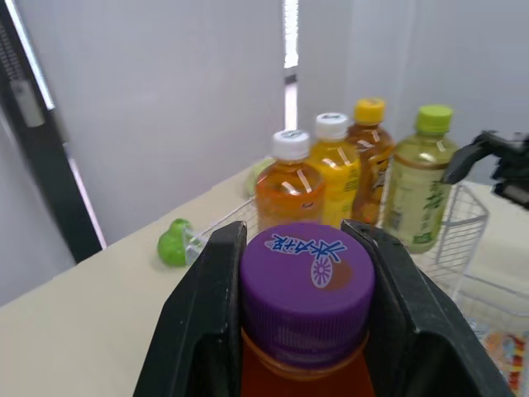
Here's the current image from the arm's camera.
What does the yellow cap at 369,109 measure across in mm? approx. 29 mm
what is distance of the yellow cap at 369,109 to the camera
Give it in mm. approx. 315 mm
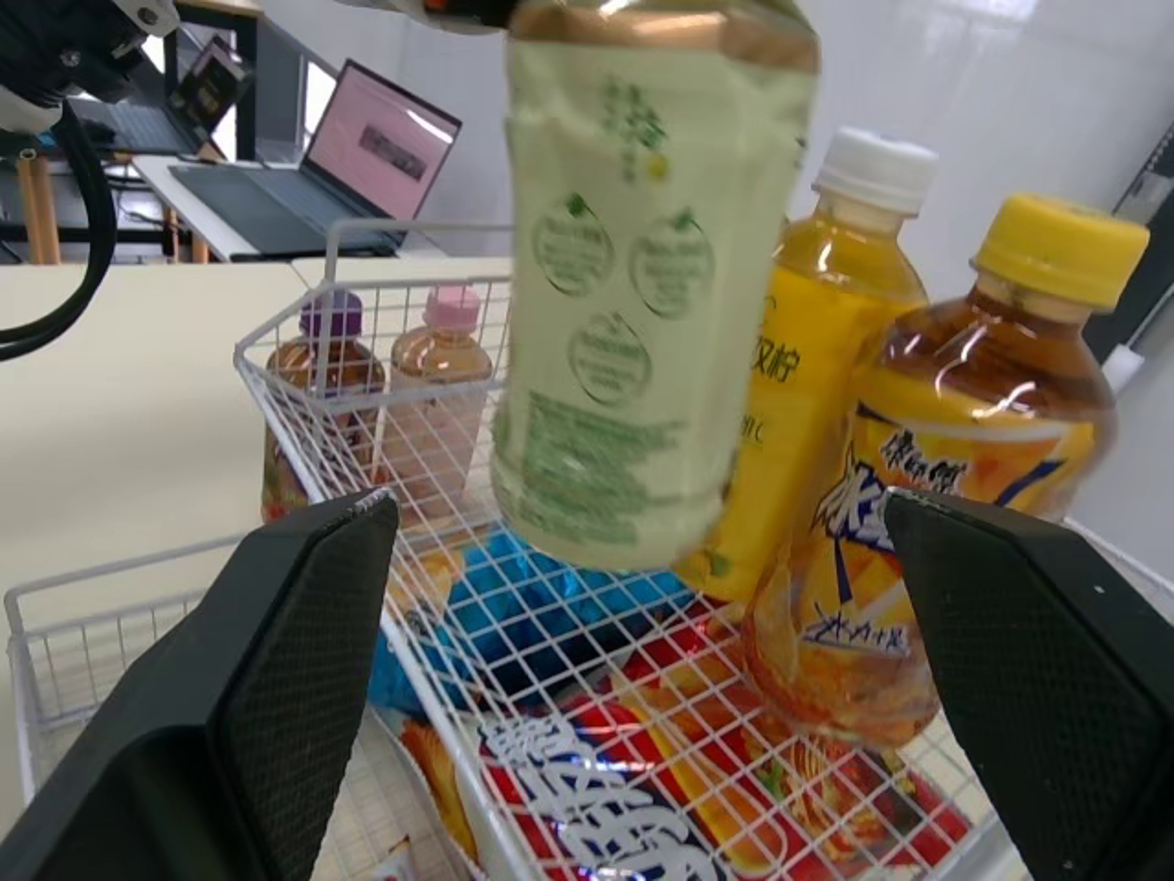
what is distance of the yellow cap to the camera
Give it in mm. approx. 154 mm
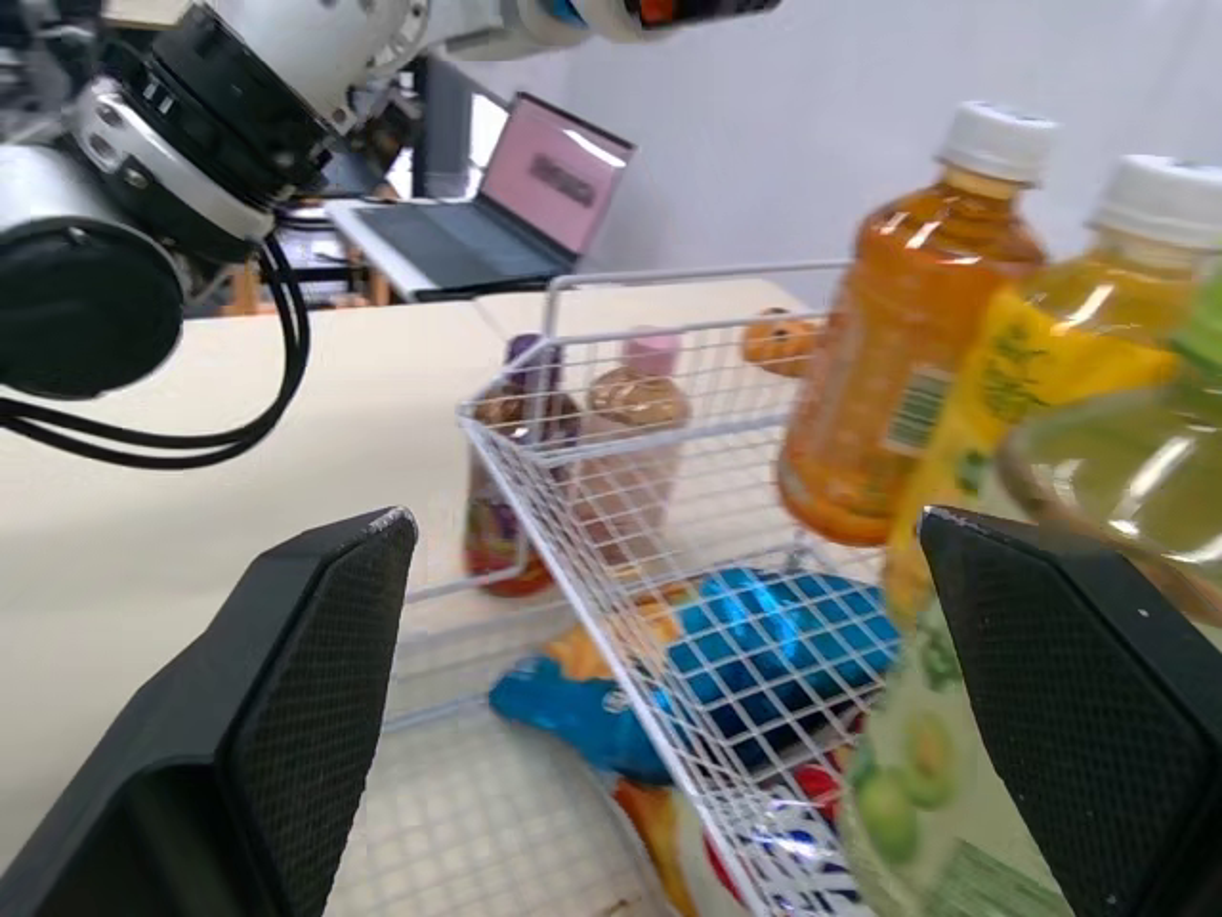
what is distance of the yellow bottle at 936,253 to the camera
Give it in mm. approx. 239 mm
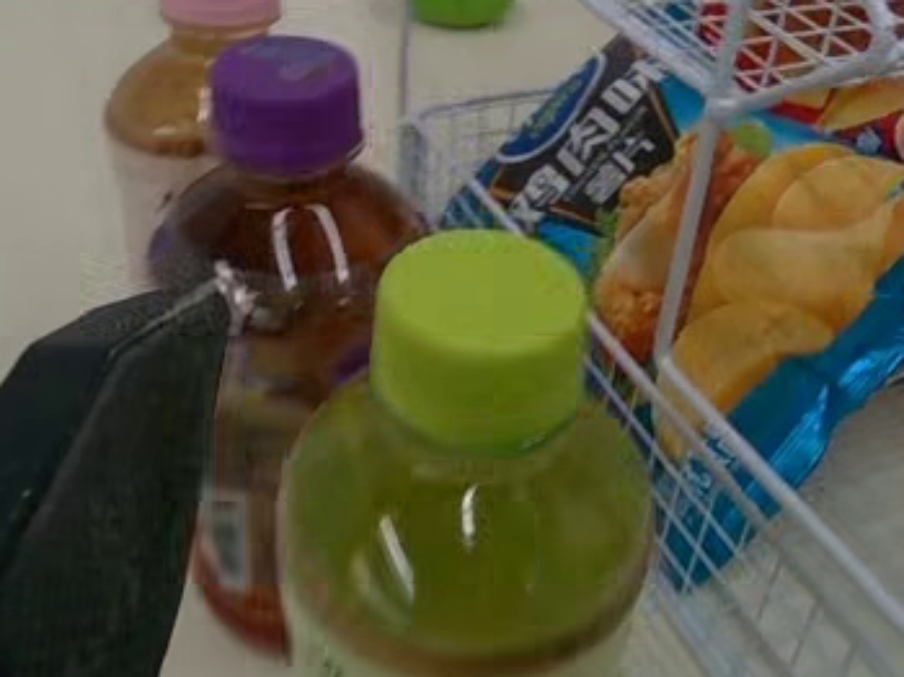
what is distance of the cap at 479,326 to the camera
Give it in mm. approx. 128 mm
